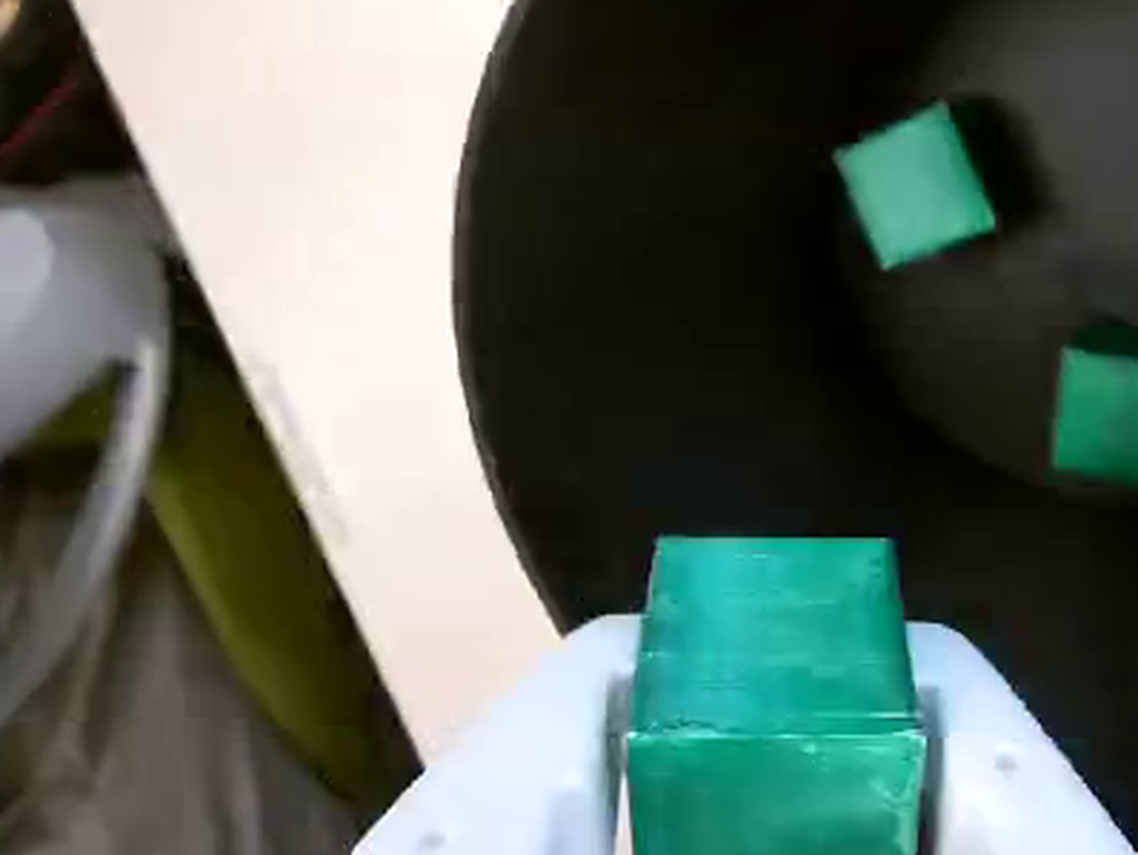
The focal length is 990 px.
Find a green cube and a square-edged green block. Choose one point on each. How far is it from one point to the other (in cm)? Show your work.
Green cube: pixel (1130, 378), depth ~ 17.4 cm
Square-edged green block: pixel (913, 184), depth ~ 18.5 cm
Gap in the image plane ~ 5.0 cm
Depth gap = 18.5 - 17.4 = 1.1 cm
Total distance = sqrt(gap in the image plane**2 + depth gap**2) = sqrt(5.0**2 + 1.1**2) = 5.1 cm
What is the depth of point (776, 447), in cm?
19.9
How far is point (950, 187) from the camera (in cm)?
18.1
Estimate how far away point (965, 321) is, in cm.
20.6
